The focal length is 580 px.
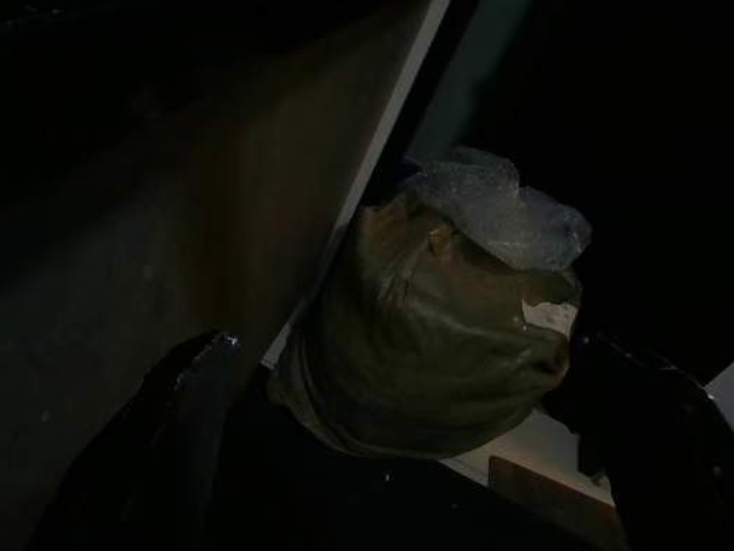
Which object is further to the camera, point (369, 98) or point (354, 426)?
point (354, 426)

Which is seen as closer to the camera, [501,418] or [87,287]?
[87,287]

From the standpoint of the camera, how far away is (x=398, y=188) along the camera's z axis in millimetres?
1071

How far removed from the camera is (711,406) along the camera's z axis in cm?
7.7

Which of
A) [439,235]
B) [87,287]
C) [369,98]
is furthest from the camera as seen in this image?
[439,235]

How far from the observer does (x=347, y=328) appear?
3.066 feet

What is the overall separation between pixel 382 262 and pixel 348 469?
14.65 inches

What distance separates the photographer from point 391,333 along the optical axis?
2.928 feet

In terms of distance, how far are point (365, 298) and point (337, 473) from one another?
0.32m

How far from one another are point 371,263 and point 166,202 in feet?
1.93

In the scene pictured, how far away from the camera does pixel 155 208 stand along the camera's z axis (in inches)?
13.13

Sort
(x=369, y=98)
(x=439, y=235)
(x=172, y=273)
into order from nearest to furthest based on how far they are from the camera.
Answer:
(x=172, y=273) → (x=369, y=98) → (x=439, y=235)

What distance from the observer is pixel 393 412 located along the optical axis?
0.95 metres

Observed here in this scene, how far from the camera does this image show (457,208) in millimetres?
967

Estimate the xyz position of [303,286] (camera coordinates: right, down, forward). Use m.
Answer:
(-0.107, 0.017, 0.971)

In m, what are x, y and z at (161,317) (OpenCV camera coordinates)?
(-0.154, 0.031, 0.431)

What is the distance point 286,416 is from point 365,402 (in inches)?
6.66

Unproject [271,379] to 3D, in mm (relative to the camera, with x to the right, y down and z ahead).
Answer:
(-169, 185, 1029)

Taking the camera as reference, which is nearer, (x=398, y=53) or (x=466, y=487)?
(x=398, y=53)

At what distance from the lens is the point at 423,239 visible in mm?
937

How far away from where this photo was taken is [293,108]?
1.551 feet

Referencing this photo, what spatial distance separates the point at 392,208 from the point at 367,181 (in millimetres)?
70

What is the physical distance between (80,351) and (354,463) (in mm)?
747
